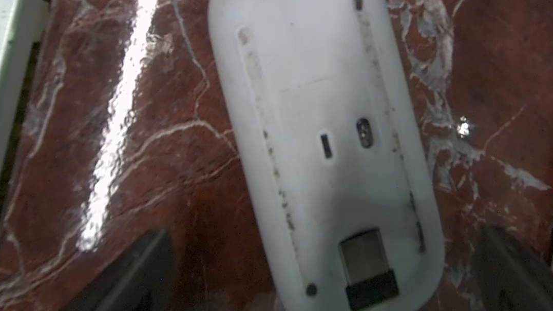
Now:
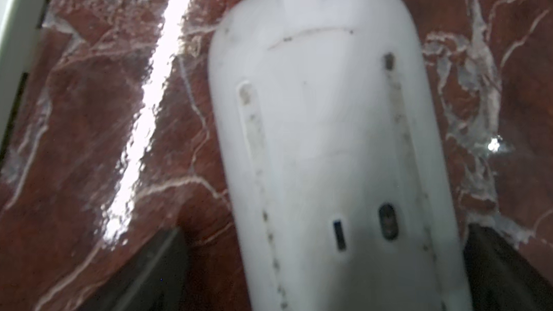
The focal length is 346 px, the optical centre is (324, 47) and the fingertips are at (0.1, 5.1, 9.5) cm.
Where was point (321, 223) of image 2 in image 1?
[311, 136]
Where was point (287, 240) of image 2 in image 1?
[284, 152]
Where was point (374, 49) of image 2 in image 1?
out of view
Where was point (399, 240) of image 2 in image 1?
[374, 147]
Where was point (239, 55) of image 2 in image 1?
[236, 4]
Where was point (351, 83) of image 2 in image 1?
[329, 22]
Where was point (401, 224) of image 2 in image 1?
[375, 133]
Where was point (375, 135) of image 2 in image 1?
[350, 63]
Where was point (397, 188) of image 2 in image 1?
[370, 104]
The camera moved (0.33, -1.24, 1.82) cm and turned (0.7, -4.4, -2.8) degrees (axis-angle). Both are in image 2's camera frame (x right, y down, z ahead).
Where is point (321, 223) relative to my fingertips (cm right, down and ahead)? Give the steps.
In image 1: (311, 136)
Lens distortion: small
Without the rotation = (311, 136) rotated by (-0.7, 4.4, 2.8) degrees = (333, 140)
Disparity in y = 140 − 223 = -83 px
Pixels from centre = 140 − 47 = 93 px
Depth = (focal length × move down − pixels from centre × move ahead) ÷ disparity = (346 × (-1.24) − 93 × 1.82) ÷ (-83) = (-429.04 − 169.26) ÷ (-83) = -598.3 ÷ (-83) = 7.2 cm
Right of the camera ≈ -0.1 cm
Down from the camera ≈ 3.4 cm
From the fingertips = (right, down, depth) − fingertips = (-0.1, 3.4, 7.2) − (0.1, 5.1, 9.5) = (-0.2, -1.7, -2.3) cm
Between the fingers? no
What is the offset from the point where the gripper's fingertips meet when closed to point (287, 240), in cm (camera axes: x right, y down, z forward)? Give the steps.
In image 1: (284, 152)
Lens distortion: small
Without the rotation = (284, 152) rotated by (-0.7, 4.4, 2.8) degrees = (305, 155)
Disparity in y = 155 − 240 = -85 px
Pixels from centre = 155 − 47 = 108 px
Depth = (focal length × move down − pixels from centre × move ahead) ÷ disparity = (346 × (-1.24) − 108 × 1.82) ÷ (-85) = (-429.04 − 196.56) ÷ (-85) = -625.6 ÷ (-85) = 7.4 cm
Right of the camera ≈ -0.8 cm
Down from the camera ≈ 3.8 cm
From the fingertips = (right, down, depth) − fingertips = (-0.8, 3.8, 7.4) − (0.1, 5.1, 9.5) = (-0.9, -1.3, -2.1) cm
Between the fingers? no
